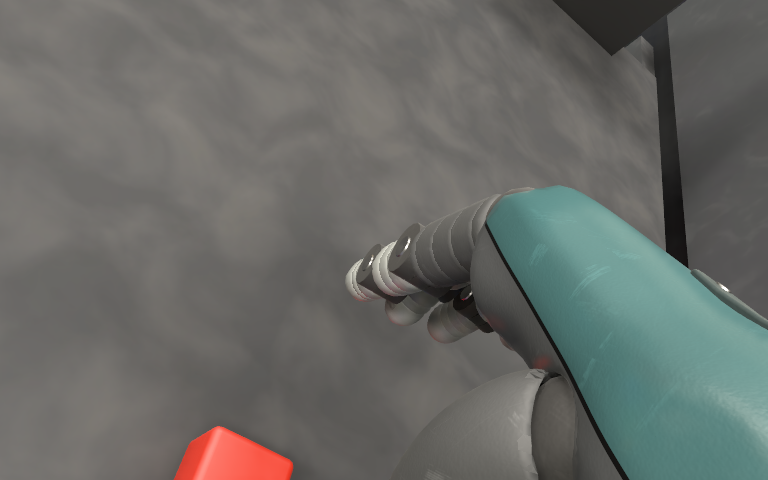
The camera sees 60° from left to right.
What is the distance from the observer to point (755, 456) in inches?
2.74

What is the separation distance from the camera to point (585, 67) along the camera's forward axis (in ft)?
2.002

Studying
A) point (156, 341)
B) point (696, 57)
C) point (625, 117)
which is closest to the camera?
point (156, 341)

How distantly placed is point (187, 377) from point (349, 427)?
74mm

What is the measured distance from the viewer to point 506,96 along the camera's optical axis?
49.9 cm

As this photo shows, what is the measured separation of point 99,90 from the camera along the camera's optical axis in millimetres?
288

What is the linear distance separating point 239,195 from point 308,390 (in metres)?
0.095

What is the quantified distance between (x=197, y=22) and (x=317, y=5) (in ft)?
0.305

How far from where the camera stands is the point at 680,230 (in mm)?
648

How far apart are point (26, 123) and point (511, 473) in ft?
0.801

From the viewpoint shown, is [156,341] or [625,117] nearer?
[156,341]

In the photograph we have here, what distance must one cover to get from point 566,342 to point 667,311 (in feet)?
0.049

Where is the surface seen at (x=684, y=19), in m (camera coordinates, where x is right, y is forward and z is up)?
(0.373, 0.826, 0.274)

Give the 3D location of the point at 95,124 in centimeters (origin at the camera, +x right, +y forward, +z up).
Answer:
(-12.1, 27.9, 4.9)

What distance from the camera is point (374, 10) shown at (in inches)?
17.50

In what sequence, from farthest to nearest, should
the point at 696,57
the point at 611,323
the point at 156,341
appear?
the point at 696,57 → the point at 156,341 → the point at 611,323

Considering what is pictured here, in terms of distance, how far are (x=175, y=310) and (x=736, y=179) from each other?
1.699 ft

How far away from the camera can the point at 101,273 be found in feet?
0.827

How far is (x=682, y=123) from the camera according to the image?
2.306 ft

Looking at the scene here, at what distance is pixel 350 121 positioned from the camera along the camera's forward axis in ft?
1.242

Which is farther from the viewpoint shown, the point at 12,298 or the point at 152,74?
the point at 152,74

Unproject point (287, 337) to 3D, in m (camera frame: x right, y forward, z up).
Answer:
(-0.042, 0.288, -0.042)

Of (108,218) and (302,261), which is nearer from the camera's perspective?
(108,218)
